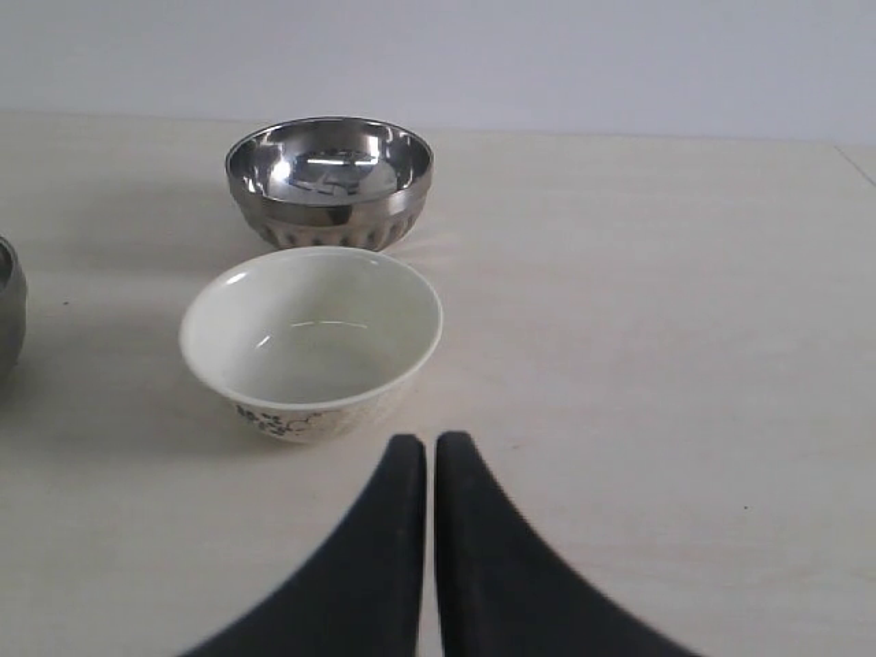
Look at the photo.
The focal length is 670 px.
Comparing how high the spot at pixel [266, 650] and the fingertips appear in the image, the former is lower.
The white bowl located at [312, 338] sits 28.2cm from the gripper's fingertips.
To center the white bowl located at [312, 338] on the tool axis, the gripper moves 6.8cm left and 8.6cm down.
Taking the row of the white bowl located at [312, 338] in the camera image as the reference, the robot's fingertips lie below it.
